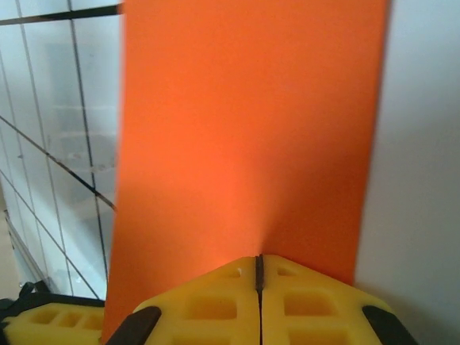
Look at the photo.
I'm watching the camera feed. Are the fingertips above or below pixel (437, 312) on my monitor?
The fingertips appear above pixel (437, 312) in the picture.
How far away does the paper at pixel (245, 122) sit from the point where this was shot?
It's roughly 87 millimetres from the lens.
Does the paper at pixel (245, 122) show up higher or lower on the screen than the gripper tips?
The paper at pixel (245, 122) is higher in the image.
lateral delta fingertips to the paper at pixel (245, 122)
Something like 4 millimetres left.
